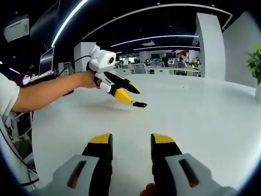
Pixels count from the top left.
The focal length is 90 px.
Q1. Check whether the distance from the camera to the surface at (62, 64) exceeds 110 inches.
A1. yes

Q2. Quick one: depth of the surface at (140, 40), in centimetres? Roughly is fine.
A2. 438 centimetres

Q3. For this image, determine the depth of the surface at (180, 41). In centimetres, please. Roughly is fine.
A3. 396 centimetres

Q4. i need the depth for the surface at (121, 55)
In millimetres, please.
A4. 4885 millimetres

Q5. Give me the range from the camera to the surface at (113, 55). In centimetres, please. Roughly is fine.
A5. 26 centimetres

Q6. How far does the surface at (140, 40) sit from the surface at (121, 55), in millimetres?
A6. 1401 millimetres

